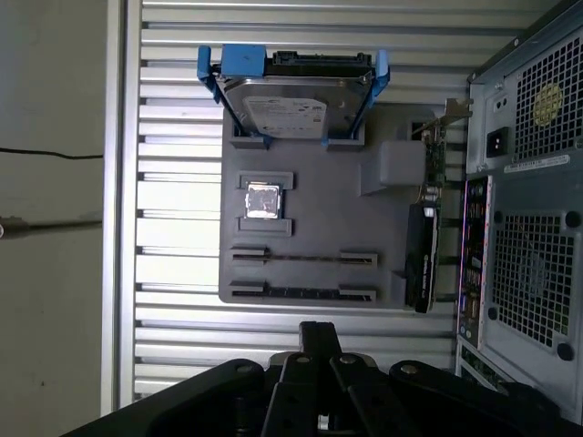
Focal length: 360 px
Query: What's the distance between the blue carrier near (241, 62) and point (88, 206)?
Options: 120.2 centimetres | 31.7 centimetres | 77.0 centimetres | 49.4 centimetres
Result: 120.2 centimetres
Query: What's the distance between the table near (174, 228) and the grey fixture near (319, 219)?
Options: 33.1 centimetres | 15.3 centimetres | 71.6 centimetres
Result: 15.3 centimetres
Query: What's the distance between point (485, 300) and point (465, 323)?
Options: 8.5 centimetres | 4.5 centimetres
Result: 4.5 centimetres
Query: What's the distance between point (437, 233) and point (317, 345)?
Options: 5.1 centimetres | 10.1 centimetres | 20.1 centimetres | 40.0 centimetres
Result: 20.1 centimetres
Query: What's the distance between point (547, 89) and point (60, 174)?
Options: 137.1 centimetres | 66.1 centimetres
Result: 137.1 centimetres
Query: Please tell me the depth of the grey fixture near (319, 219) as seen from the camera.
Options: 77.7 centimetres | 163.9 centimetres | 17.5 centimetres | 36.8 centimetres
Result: 36.8 centimetres
